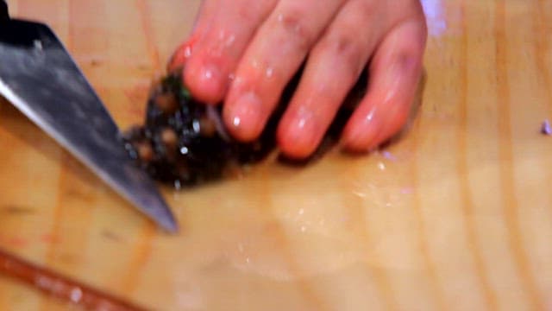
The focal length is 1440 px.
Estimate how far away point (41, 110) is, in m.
0.53
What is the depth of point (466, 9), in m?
0.64
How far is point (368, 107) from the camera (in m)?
0.55
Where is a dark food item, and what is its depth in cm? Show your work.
Pixel: (203, 136)
Edges: (125, 144), (349, 115)
Size in the image = sqrt((349 - 125)^2 + (144 - 115)^2) = 226 px
Real size: about 8.3 cm
Distance = focal length * real size / size in the image = 1440 * 8.3 / 226 = 52.9 cm
